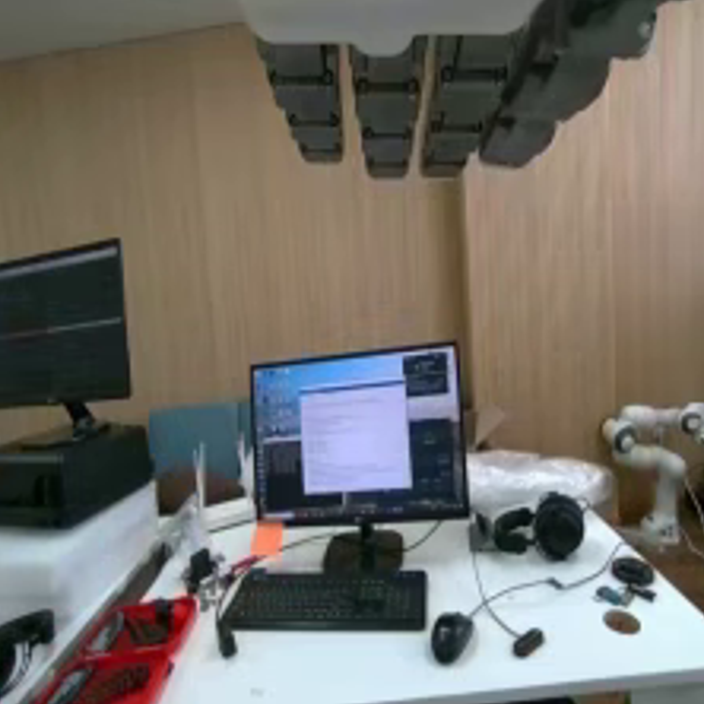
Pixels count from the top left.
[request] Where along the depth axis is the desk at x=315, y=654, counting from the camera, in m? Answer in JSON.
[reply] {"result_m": 0.83}
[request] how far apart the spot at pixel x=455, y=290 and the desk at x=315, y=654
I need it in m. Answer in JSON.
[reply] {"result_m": 2.15}
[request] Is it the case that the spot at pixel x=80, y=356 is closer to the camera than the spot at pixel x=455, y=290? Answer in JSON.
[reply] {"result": true}
